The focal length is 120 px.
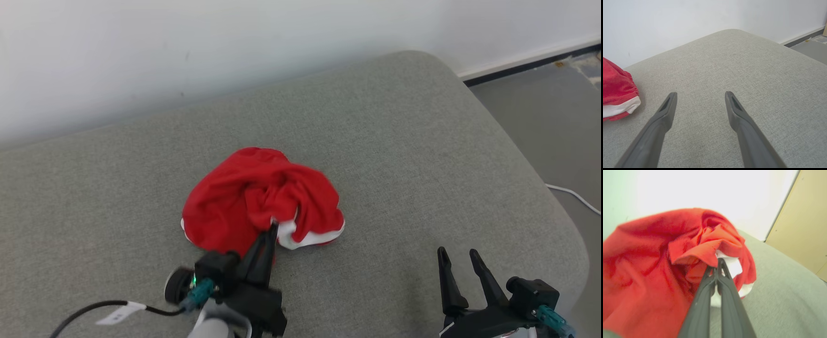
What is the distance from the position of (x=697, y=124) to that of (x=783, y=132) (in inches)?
4.55

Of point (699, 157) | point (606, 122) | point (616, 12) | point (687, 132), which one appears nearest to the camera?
point (699, 157)

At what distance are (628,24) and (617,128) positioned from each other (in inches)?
18.92

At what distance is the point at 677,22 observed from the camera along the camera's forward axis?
0.552 metres

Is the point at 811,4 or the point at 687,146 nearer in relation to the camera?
the point at 687,146

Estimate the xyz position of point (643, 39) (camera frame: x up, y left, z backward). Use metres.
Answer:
(0.206, 0.326, -0.529)

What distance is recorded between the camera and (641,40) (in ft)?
1.729

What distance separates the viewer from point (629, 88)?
20.0 cm

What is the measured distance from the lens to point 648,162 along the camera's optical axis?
5.4 centimetres

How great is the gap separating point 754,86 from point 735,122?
14.4 cm

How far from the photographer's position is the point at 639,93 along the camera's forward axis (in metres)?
0.248

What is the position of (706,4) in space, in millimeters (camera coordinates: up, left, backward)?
(361, 40, -559)

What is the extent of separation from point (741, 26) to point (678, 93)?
0.595 m

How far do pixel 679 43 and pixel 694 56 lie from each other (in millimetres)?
318

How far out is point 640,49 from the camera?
0.544 meters

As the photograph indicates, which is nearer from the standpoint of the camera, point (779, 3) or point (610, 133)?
point (610, 133)

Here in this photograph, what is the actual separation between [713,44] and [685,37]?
0.919ft

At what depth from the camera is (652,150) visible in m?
0.059

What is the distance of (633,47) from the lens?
0.529m

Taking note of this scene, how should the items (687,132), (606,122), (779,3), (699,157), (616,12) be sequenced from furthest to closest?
(779,3) → (616,12) → (606,122) → (687,132) → (699,157)

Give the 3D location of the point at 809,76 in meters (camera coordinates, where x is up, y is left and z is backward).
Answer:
(0.014, -0.165, -0.217)

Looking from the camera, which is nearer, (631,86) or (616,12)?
(631,86)

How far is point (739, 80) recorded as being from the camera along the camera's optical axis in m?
0.231
